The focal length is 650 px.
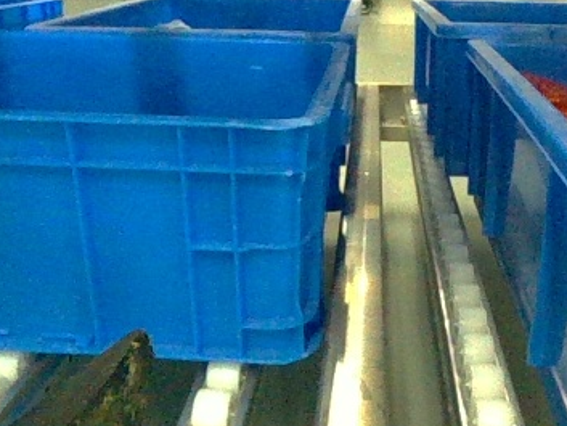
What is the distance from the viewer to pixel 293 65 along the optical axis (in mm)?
673

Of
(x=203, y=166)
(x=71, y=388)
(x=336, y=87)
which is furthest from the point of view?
(x=336, y=87)

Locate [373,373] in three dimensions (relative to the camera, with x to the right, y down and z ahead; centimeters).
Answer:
(6.0, 10.6, 42.5)

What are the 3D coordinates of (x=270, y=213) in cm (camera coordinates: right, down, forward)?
(-0.7, 0.0, 38.2)

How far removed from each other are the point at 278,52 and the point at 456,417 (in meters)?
0.42

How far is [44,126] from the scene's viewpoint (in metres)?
0.38

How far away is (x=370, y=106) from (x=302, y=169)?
63.1 cm

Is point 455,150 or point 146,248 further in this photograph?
point 455,150

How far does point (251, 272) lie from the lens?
39.9 centimetres

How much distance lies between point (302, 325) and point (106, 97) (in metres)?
0.41

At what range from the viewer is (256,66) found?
0.68 meters

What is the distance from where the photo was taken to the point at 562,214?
34.8 centimetres

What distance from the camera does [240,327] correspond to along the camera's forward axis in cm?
41.0

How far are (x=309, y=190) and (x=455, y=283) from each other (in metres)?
0.20

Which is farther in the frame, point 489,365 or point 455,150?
point 455,150

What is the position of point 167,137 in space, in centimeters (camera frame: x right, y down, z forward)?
(-6.3, -4.2, 36.7)

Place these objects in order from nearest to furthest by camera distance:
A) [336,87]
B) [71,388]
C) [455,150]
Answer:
[71,388] < [336,87] < [455,150]

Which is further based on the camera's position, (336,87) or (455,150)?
(455,150)

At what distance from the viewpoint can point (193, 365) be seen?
50.8 cm

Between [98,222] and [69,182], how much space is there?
0.094 feet

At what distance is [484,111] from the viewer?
24.53 inches

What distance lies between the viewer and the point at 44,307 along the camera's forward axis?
1.413ft

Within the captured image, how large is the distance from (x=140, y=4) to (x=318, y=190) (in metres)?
0.71
